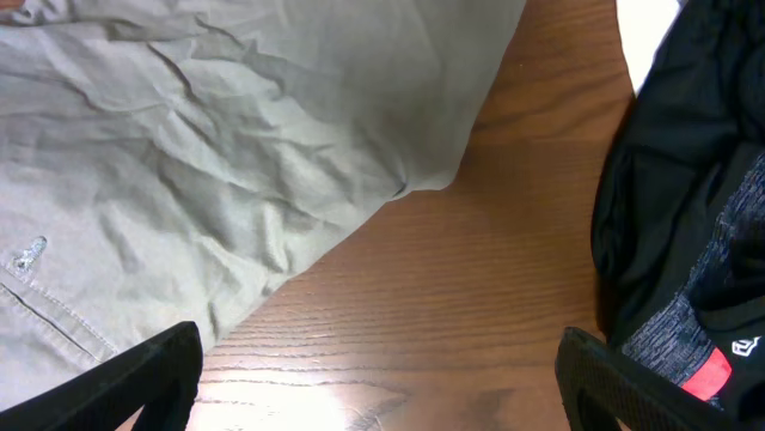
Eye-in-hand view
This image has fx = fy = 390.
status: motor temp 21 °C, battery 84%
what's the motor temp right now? the motor temp is 21 °c.
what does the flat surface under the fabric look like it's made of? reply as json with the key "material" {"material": "wood"}
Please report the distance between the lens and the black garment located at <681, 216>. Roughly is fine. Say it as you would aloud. Twenty-five centimetres
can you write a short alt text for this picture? a top-down view of rumpled pieces of fabric lying on a brown surface, with dark gripper tips at the bottom edge.
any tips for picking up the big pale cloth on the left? pinch a loose fold or edge of it and lift slowly so it doesn't drag or bunch up.
